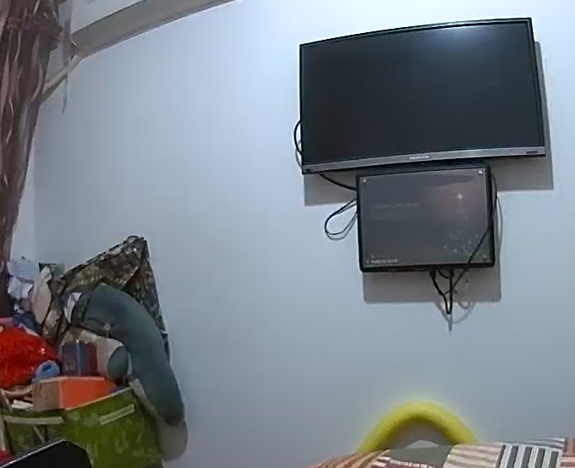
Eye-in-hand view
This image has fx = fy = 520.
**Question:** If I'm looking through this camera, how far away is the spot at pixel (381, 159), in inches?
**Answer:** Approximately 60.2in.

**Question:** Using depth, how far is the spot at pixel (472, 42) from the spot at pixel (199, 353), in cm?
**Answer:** approx 137.6cm

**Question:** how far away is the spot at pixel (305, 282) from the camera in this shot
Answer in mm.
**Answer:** I'd estimate 1686mm.

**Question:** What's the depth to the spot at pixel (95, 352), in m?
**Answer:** Looks like 1.742m.

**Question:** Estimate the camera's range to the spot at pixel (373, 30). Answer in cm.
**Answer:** That's 165.0cm.

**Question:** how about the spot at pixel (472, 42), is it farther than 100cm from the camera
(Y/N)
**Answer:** Y

